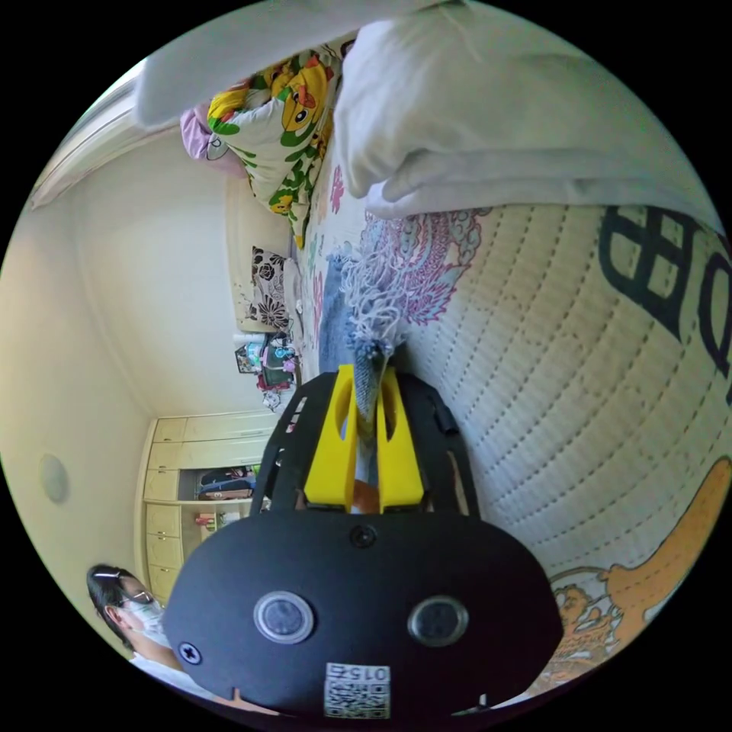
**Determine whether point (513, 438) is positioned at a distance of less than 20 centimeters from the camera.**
yes

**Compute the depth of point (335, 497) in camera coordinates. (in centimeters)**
5.9 centimeters or so.

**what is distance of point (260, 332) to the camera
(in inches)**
I'd say 94.7 inches.

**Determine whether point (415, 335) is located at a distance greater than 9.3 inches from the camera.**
no

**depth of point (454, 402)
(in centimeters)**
Close to 10.6 centimeters.

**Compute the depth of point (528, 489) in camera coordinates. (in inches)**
Point (528, 489) sits about 2.5 inches away.

